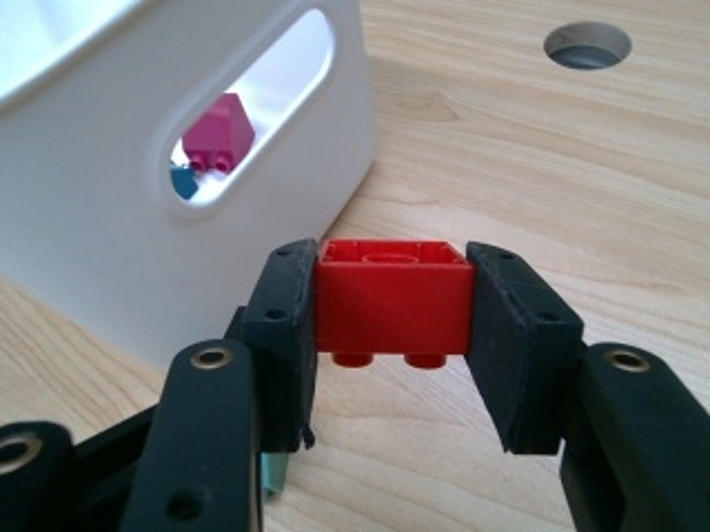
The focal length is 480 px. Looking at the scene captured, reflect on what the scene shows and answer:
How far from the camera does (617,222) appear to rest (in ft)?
0.737

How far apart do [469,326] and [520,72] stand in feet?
0.804

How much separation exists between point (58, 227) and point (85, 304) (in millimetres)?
38

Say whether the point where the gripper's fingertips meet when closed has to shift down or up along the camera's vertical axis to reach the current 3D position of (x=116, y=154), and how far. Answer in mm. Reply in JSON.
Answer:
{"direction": "up", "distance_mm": 36}

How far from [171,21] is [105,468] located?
10.2cm

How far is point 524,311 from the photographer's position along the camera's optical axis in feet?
0.255

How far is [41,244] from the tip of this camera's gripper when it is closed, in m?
0.090

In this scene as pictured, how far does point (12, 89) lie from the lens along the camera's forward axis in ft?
0.309

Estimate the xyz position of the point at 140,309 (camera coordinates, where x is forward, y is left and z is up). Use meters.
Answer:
(0.158, 0.071, -0.014)

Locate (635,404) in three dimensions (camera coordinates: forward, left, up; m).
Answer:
(0.062, -0.036, -0.018)

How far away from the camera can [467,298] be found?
3.88 inches

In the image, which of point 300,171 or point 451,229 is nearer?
point 300,171

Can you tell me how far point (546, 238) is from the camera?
22.6 centimetres

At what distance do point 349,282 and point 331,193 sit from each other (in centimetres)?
13.1

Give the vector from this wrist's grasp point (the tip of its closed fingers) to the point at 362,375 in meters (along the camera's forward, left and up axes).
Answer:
(0.093, 0.005, -0.038)

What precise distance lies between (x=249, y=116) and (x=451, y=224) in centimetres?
14.7

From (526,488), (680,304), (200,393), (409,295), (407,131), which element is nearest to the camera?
(200,393)

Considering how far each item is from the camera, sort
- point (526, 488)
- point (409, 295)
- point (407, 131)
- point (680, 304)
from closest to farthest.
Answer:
point (409, 295), point (526, 488), point (680, 304), point (407, 131)

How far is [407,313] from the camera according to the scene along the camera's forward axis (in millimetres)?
99

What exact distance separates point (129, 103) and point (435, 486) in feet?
0.526

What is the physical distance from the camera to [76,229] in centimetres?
12.3

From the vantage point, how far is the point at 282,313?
7.8 centimetres

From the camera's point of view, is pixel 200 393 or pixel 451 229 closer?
pixel 200 393

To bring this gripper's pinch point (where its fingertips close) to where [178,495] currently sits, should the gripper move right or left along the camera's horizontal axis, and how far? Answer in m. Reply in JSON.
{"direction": "left", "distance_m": 0.026}

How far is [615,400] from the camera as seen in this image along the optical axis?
0.063 m

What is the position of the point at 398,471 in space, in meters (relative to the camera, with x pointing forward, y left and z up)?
(0.183, -0.016, -0.078)
